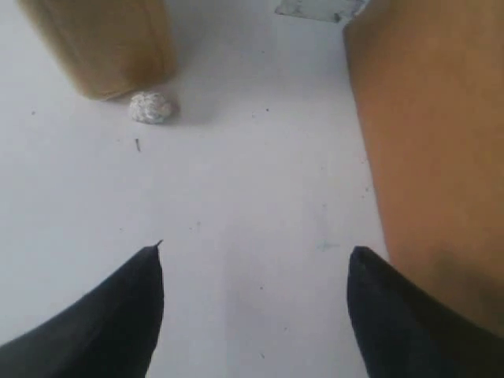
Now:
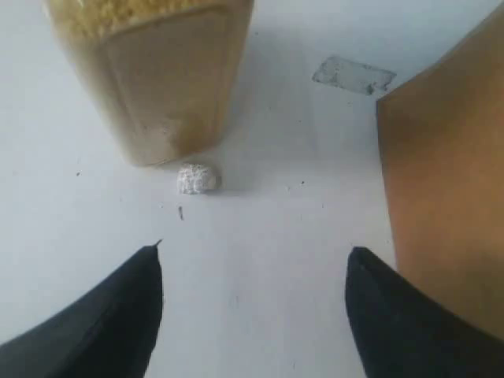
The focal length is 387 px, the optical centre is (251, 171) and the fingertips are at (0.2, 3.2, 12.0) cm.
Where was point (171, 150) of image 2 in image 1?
[123, 81]
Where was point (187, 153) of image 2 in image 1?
[140, 81]
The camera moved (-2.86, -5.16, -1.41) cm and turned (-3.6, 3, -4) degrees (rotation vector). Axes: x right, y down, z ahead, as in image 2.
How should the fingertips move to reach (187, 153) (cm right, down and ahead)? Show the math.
Match in image 1: (140, 81)
Lens distortion: small
With the camera's turn undone = (140, 81) rotated by (3.6, -3, 4) degrees = (123, 45)
Parallax in y = 45 - 153 = -108 px
Pixels from centre = 45 - 171 = -126 px
Depth = (focal length * move down - pixels from centre * move ahead) / parallax = (387 * (-5.16) - (-126) * (-1.41)) / (-108) = (-1996.92 - 177.66) / (-108) = -2174.58 / (-108) = 20.1 cm
Right of the camera = (x - centre x) * depth / focal length = (187 - 251) * 20.1 / 387 = -3.3 cm
Down from the camera = (y - centre y) * depth / focal length = (153 - 171) * 20.1 / 387 = -0.9 cm
From the fingertips = (right, down, depth) - fingertips = (-3.3, -0.9, 20.1) - (0.2, 3.2, 12.0) = (-3.5, -4.1, 8.1) cm
Is that point where the fingertips would close? no
